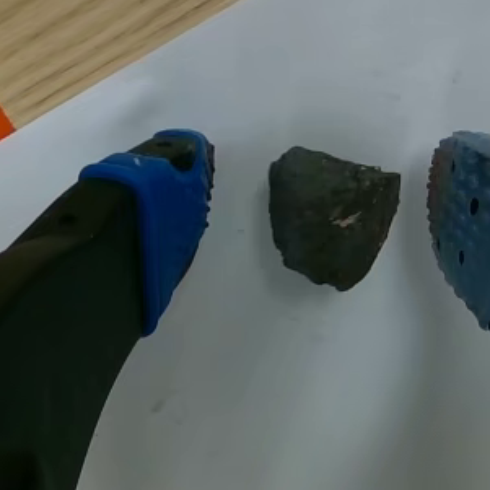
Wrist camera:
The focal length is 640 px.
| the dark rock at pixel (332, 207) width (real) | 2 centimeters |
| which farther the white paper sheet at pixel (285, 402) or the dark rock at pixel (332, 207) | The white paper sheet |
